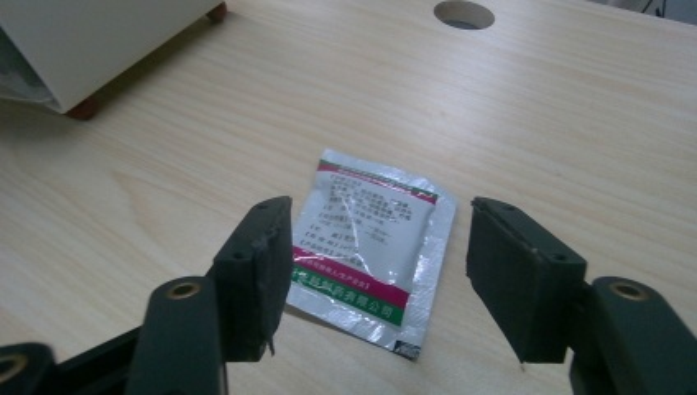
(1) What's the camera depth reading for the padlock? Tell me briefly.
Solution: I can't spot any padlock.
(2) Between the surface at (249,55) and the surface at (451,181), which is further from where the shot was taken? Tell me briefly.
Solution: The surface at (249,55) is deeper.
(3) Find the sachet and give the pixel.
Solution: (370,247)
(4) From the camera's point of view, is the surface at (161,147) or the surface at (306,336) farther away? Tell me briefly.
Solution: The surface at (161,147) lies farther out.
